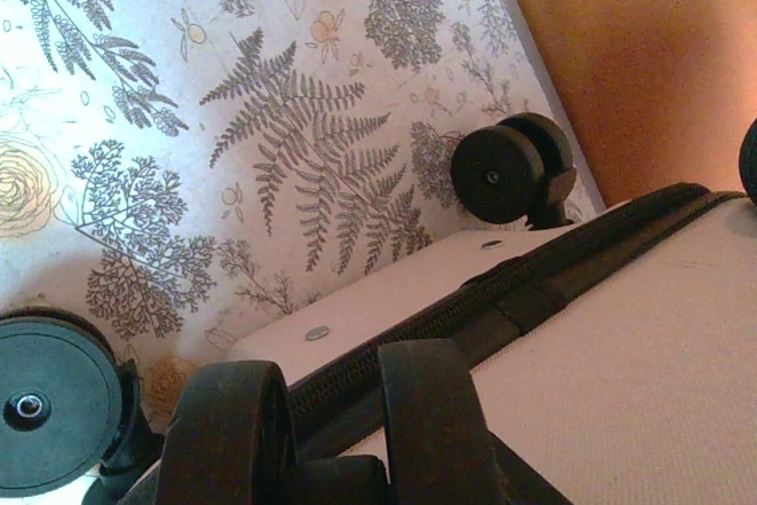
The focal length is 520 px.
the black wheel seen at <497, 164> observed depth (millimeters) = 295
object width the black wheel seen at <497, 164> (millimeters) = 54
